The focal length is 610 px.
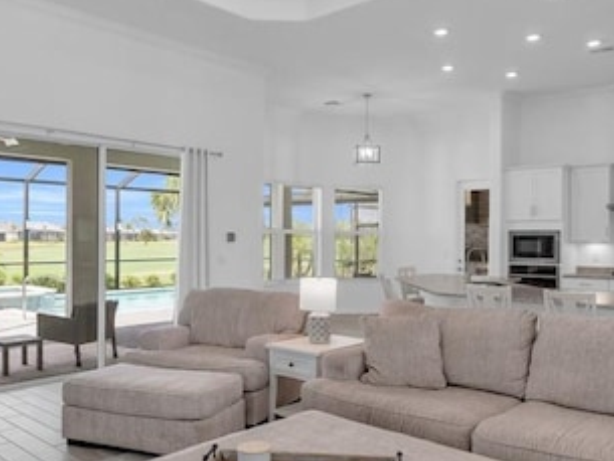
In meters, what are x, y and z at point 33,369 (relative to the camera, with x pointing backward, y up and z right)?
(-5.66, -1.27, -2.50)

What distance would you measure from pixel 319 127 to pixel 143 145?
4054 millimetres

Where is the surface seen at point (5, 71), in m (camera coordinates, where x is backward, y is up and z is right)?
(-5.12, 1.31, -2.48)

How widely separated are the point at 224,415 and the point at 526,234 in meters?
5.88

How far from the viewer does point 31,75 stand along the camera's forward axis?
529 cm

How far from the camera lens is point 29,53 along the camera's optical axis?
5.27m

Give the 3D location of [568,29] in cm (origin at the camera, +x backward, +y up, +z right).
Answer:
(-572, 191, 249)

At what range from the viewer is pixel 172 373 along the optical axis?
3.92 m

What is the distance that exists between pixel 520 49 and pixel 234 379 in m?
4.67

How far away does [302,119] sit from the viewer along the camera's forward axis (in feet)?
31.3

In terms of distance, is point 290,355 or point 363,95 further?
point 363,95

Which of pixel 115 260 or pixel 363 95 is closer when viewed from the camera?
pixel 115 260

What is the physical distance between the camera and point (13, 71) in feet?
17.0

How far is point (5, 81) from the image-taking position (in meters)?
5.12

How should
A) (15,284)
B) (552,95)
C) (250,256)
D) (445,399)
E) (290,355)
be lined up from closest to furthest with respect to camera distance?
(445,399)
(290,355)
(15,284)
(250,256)
(552,95)

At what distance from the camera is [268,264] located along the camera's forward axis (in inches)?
364

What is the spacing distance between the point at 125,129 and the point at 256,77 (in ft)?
6.07

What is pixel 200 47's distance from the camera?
637 centimetres

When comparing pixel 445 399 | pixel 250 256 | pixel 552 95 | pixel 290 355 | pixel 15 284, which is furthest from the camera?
pixel 552 95

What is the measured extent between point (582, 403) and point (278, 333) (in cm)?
227

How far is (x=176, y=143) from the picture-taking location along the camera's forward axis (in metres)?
6.32

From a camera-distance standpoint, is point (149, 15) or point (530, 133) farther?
point (530, 133)

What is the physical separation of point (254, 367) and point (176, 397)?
696 mm
